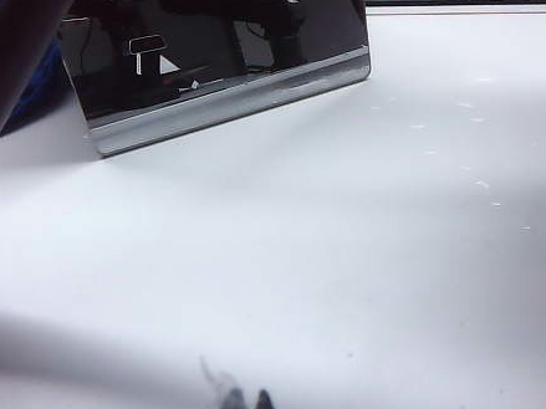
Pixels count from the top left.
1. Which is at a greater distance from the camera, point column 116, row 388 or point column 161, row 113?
point column 161, row 113
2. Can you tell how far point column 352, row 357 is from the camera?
24.0 cm
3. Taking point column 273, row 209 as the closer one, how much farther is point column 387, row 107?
6.7 cm
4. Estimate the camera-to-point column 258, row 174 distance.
34.3 cm
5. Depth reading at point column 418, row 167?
33.2 cm
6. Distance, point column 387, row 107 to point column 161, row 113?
15.3 cm
